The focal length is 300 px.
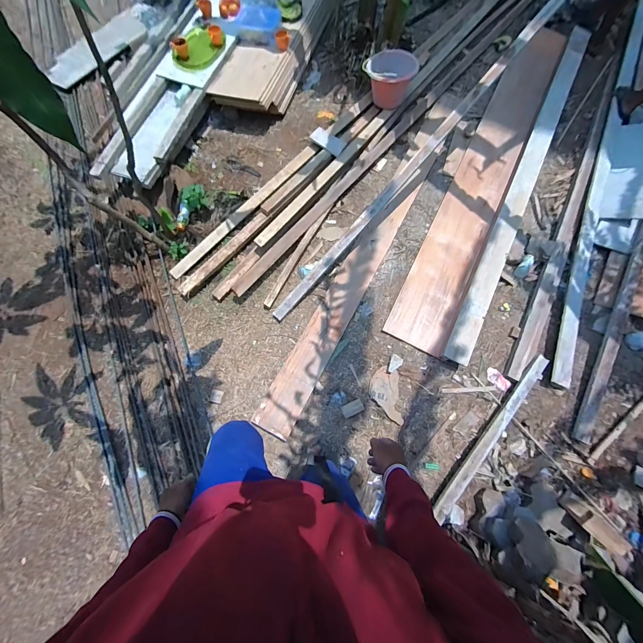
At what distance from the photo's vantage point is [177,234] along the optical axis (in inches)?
66.76

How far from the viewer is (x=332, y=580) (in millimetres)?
248

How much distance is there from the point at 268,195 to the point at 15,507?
1.866 m

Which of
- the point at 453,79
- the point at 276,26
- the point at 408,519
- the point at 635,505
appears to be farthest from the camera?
the point at 453,79

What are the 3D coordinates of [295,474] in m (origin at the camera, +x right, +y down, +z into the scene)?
(-0.111, 0.666, 1.295)

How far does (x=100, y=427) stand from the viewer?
1384 millimetres

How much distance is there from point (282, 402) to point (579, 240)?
1.801 m

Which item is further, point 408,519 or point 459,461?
point 459,461

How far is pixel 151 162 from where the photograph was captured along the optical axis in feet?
5.375

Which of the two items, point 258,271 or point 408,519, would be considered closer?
point 408,519

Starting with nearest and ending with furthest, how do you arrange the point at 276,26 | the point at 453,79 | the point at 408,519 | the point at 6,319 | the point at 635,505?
1. the point at 408,519
2. the point at 635,505
3. the point at 6,319
4. the point at 276,26
5. the point at 453,79

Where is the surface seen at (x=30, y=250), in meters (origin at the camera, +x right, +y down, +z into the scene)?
(-1.621, -0.397, 1.662)

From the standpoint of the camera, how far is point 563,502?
3.866 ft

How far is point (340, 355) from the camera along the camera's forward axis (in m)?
1.474

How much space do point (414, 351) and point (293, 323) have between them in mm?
626

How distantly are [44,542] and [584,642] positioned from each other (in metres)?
1.818

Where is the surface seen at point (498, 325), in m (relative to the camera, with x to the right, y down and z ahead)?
(0.915, 0.020, 1.544)

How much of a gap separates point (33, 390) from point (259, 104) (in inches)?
75.43

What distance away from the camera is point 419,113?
191.2cm

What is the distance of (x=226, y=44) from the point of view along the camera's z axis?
177.5cm

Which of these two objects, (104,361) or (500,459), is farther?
(104,361)

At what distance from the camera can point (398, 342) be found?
4.892ft

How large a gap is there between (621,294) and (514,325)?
0.551 metres
